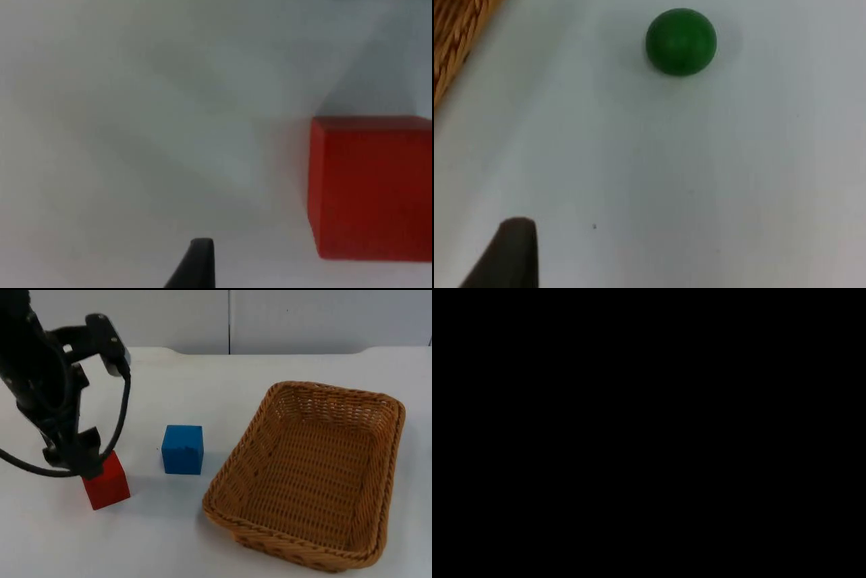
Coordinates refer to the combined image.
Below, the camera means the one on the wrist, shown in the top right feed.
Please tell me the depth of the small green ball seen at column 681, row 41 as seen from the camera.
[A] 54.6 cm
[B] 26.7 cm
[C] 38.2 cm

[C]

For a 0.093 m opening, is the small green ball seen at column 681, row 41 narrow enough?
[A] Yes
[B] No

[A]

